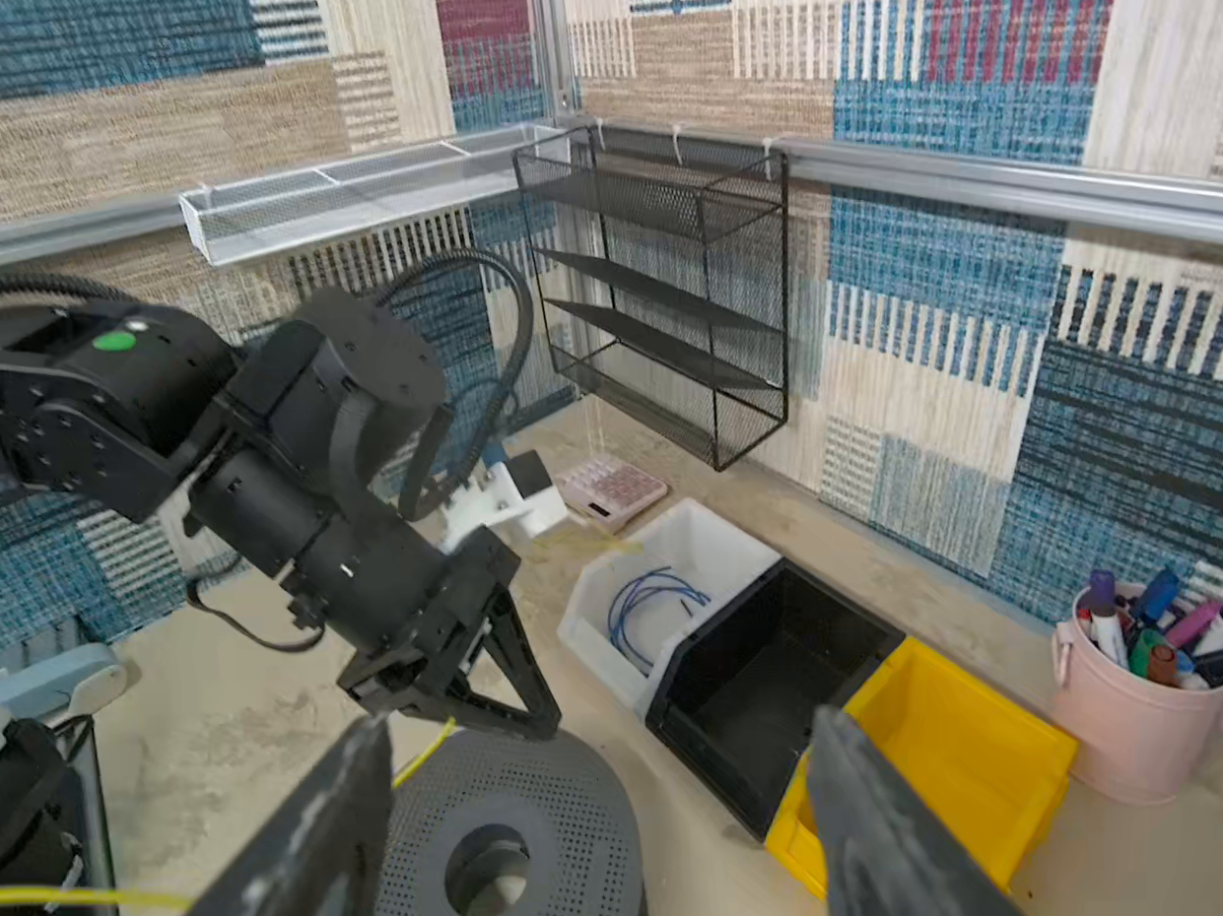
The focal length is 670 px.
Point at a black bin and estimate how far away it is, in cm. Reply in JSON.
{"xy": [792, 646], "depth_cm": 62.4}
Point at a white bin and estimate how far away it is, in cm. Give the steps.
Location: (713, 556)
Edge pixels: (590, 670), (719, 518)
Size in pixels = sqrt((719 - 590)**2 + (670 - 518)**2) = 199 px
Real size ~ 18.9 cm
Distance = focal length * real size / size in pixels = 670 * 18.9 / 199 = 63.6 cm
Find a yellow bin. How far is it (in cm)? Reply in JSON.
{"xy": [983, 756], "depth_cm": 49.5}
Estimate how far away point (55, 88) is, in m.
0.62
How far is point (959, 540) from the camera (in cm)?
70.1
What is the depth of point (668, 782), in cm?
53.1
